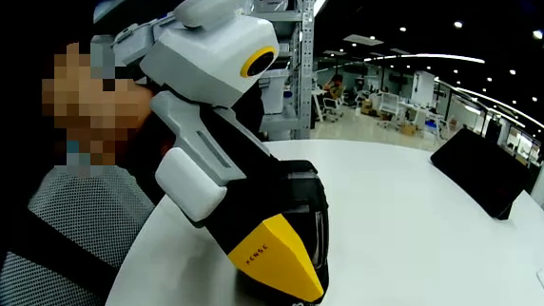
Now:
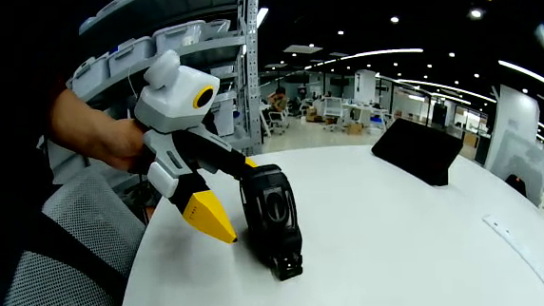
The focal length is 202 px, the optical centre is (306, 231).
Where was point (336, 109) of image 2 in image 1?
[392, 106]
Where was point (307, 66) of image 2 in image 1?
[367, 59]
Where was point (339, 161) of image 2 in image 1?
[393, 164]
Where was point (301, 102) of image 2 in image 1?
[358, 93]
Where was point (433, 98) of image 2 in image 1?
[489, 113]
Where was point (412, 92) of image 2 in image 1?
[469, 103]
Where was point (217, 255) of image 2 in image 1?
[215, 270]
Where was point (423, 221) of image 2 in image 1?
[481, 270]
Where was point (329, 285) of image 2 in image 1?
out of view
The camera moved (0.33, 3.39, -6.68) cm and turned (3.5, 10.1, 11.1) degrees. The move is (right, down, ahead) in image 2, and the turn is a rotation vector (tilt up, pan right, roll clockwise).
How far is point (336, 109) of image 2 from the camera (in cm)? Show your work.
Match in image 1: (392, 106)
Lens distortion: too large to triangulate
Depth by eye ≈ 366.6 cm
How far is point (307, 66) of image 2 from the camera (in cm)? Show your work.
Match in image 1: (367, 59)
Lens distortion: too large to triangulate
Depth by eye ≈ 437.3 cm
